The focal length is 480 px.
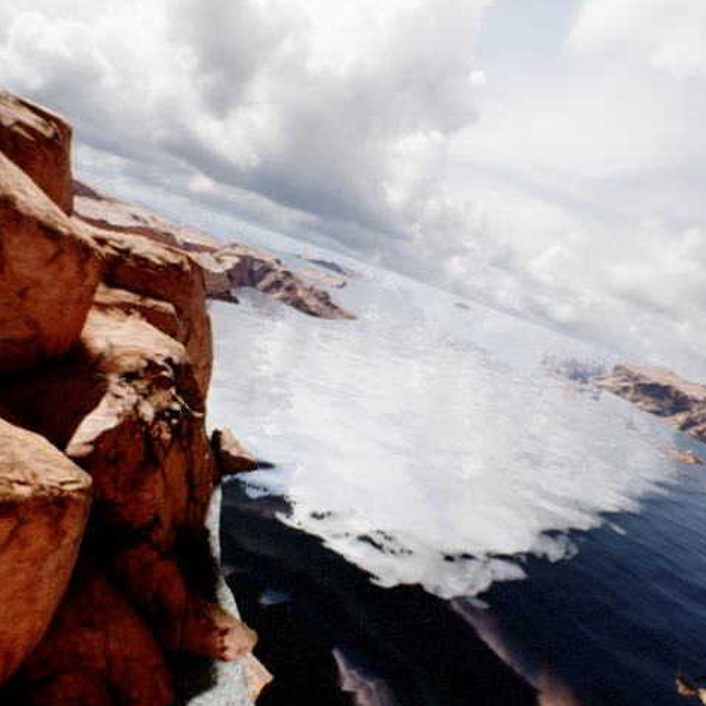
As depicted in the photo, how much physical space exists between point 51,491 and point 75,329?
1387 cm

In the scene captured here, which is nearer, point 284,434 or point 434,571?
point 434,571

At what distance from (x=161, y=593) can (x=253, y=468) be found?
24.7 metres

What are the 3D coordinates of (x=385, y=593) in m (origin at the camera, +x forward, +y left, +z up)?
(40.16, -2.79, -21.14)

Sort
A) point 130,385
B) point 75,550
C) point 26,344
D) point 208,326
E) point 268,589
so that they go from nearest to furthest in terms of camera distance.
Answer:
point 75,550 < point 26,344 < point 130,385 < point 268,589 < point 208,326

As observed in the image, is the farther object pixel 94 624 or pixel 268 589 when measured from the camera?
pixel 268 589

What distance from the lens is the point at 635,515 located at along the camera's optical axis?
7969 cm

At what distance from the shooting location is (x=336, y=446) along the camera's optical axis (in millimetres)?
64946

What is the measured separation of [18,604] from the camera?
17.6m

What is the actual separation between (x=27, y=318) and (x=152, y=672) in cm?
2062

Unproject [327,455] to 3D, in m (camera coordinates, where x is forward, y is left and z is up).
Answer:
(61.56, 3.45, -13.77)

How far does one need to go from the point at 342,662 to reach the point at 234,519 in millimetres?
16043

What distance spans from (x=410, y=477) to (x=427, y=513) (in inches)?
318

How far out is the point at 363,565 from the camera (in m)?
42.7

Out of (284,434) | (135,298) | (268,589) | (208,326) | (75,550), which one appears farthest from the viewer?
(284,434)

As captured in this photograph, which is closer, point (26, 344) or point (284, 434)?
point (26, 344)

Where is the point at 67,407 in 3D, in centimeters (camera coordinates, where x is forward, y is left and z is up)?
(2515, 1587, -314)

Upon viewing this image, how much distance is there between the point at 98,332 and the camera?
33165 mm

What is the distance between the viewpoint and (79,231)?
94.5 ft

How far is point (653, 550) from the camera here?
68.5 meters

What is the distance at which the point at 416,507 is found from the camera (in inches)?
2228

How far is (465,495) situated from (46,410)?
53484 mm

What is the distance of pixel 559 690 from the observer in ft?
120
